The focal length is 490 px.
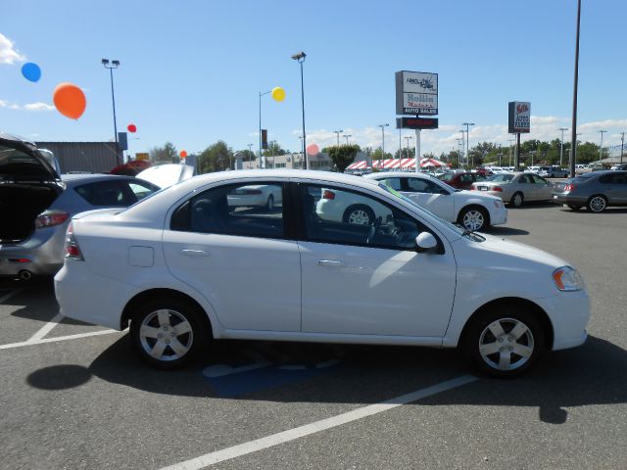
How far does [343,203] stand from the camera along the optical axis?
13.1ft

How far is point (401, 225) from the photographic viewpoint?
12.6ft

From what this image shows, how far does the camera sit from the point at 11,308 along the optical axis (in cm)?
579

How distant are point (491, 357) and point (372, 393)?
39.6 inches

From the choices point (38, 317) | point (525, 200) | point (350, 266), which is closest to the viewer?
point (350, 266)

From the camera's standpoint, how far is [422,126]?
26906 millimetres

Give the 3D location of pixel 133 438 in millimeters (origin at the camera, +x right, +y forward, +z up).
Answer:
(-1114, 3010, -1260)

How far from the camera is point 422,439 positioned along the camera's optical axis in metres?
3.01

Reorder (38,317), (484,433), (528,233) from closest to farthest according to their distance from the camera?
(484,433), (38,317), (528,233)

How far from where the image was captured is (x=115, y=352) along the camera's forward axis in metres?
4.41

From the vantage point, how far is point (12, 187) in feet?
22.6

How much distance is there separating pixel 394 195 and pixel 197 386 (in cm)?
215

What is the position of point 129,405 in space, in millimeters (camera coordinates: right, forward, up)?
(-1292, 3416, -1202)

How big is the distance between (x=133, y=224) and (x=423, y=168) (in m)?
60.1

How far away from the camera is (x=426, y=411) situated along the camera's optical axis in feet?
11.0

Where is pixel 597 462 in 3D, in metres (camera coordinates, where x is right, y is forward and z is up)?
(1.61, 2.76, -1.30)

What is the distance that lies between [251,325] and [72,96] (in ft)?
47.5

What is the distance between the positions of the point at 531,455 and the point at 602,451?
0.44 m

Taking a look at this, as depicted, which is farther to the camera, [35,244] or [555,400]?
[35,244]

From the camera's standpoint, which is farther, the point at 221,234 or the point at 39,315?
the point at 39,315

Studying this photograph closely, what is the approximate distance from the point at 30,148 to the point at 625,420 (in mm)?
6756

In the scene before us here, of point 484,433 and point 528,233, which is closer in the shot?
point 484,433

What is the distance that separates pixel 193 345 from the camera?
3.89 metres
